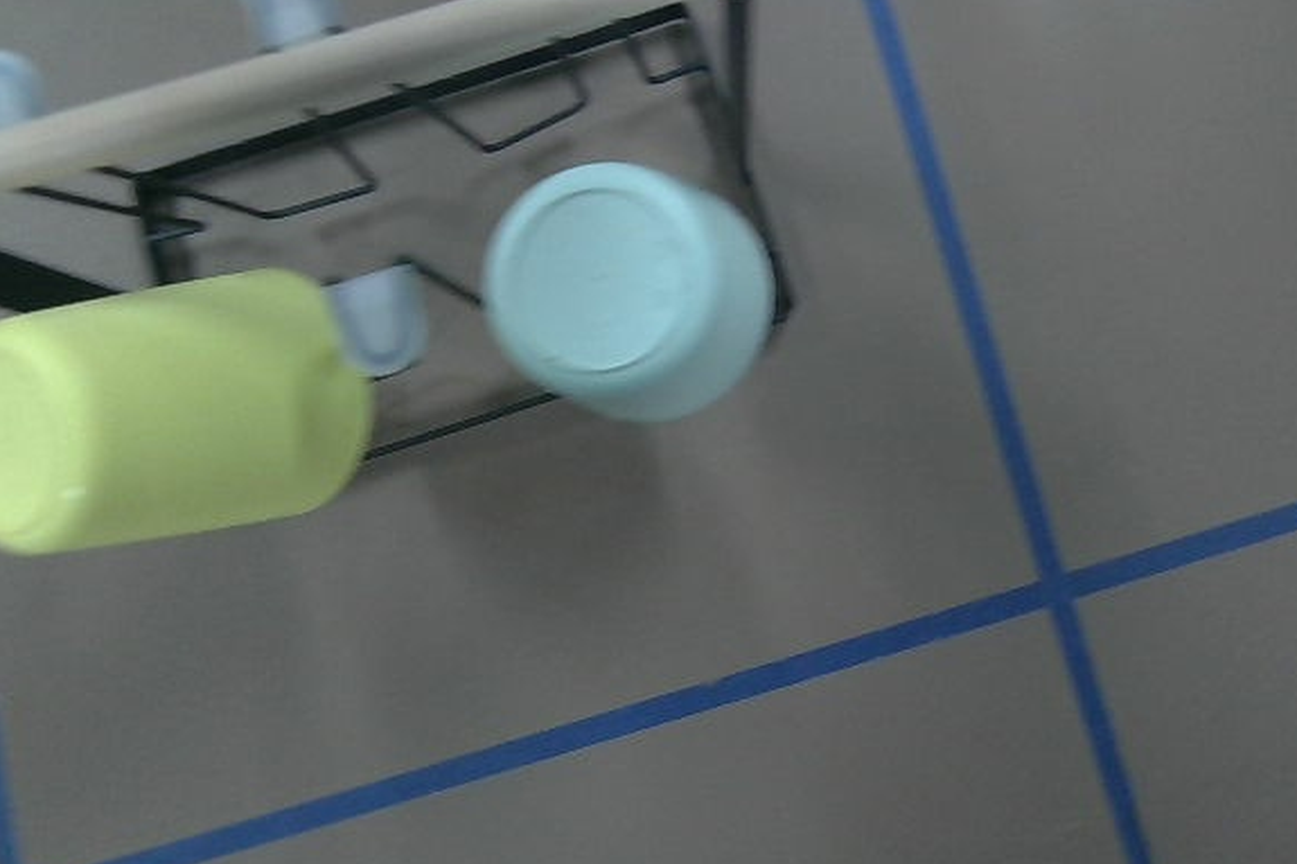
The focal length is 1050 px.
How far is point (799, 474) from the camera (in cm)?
40.3
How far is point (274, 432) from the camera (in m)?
0.283
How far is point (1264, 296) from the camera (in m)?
0.409
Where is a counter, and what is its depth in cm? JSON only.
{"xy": [1169, 147], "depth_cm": 41.6}
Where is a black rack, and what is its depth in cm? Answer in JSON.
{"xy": [740, 104], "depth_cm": 32.8}
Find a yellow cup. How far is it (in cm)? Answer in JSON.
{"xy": [179, 409], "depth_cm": 25.9}
